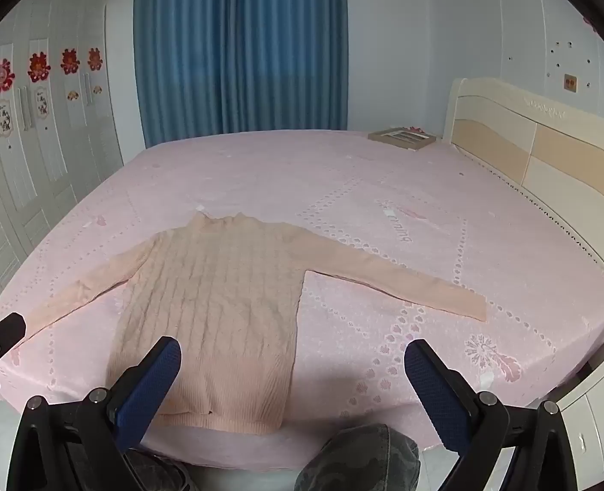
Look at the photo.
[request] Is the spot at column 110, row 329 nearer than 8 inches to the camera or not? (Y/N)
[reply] N
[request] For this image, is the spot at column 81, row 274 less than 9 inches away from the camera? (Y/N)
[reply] N
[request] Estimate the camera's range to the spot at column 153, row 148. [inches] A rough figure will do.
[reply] Looks like 60 inches.
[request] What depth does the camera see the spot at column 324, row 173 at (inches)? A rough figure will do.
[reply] 38 inches.
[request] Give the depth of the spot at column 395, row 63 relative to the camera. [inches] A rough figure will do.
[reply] About 72 inches.
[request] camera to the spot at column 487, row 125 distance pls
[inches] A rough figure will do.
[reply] Close to 48 inches.
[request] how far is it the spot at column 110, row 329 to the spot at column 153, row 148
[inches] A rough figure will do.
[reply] roughly 61 inches
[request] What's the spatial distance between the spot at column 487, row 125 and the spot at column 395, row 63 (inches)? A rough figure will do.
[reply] 44 inches
